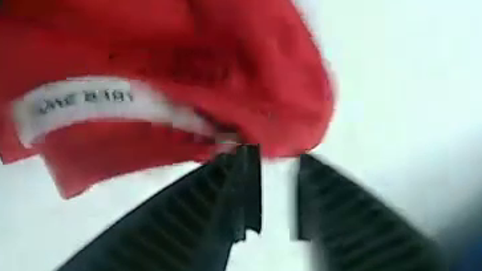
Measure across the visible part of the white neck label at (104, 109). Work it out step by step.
Actual span ≈ 6.2 cm
Opposite edges: (11, 115), (183, 105)
Span in pixels = sqrt((183 - 11)^2 + (115 - 105)^2) = 172 px
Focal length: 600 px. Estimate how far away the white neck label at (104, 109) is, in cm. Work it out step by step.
Distance from the camera = focal length * actual span / span in pixels = 600 * 6.2 / 172 = 21.6 cm
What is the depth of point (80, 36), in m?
0.22
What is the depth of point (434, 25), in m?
0.24
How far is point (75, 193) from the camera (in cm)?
22.8
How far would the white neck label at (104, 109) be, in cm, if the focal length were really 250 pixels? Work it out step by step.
Distance from the camera = focal length * actual span / span in pixels = 250 * 6.2 / 172 = 9.0 cm
